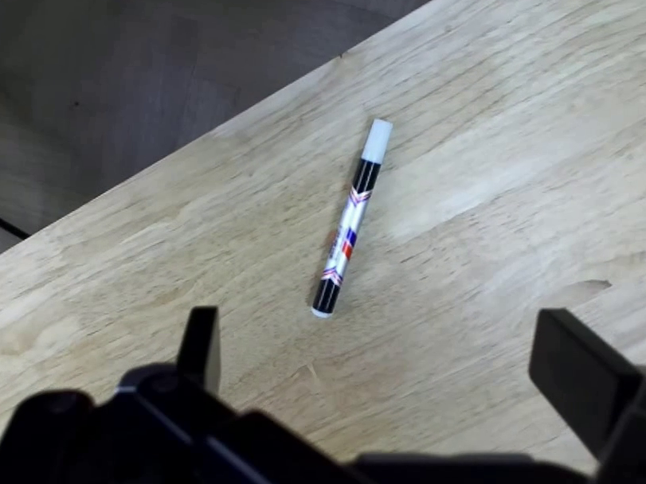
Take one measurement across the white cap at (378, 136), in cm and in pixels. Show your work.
Real span: about 2.8 cm
Edges: (371, 162), (383, 120)
Span in pixels = sqrt((383 - 371)^2 + (162 - 120)^2) = 44 px
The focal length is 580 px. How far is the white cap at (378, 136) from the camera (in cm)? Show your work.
Distance from the camera = focal length * real span / span in pixels = 580 * 2.8 / 44 = 36.9 cm
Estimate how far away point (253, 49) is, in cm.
104.9
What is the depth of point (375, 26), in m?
1.03
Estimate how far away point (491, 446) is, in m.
0.47
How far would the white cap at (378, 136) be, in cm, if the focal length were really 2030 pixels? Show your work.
Distance from the camera = focal length * real span / span in pixels = 2030 * 2.8 / 44 = 129.2 cm
